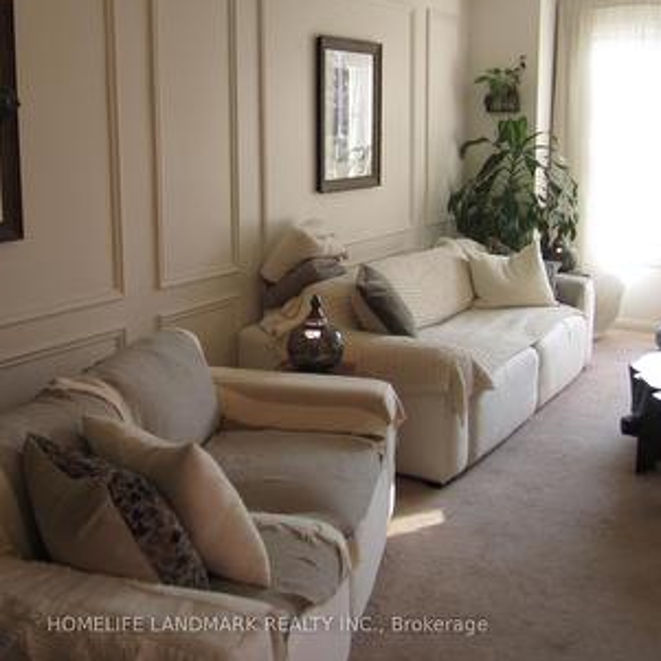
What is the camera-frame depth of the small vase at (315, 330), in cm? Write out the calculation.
Edges: (316, 295), (316, 372)
Real size across the line of sight ≈ 31.1 cm
Size in pixels = 372 - 295 = 77 px
Focal length ≈ 850 px
Depth = focal length · real size / size in pixels = 850 · 31.1 / 77 = 343.3 cm
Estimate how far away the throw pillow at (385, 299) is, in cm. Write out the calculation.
Edges: (359, 264), (403, 336)
Real size across the line of sight ≈ 37.8 cm
Size in pixels = √((403 - 359)² + (336 - 264)²) = 84 px
Depth = focal length · real size / size in pixels = 850 · 37.8 / 84 = 382.5 cm
